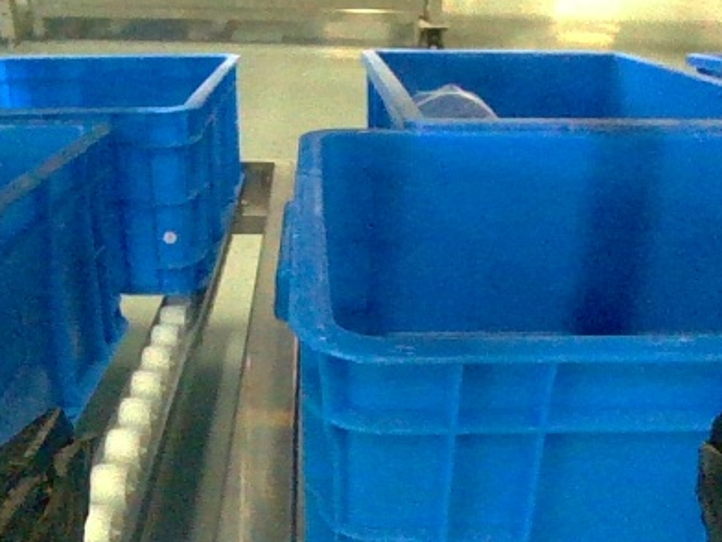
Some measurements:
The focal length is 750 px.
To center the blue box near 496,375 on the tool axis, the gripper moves 0.04 m right and 0.07 m down.
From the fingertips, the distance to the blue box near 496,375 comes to 0.14 m.
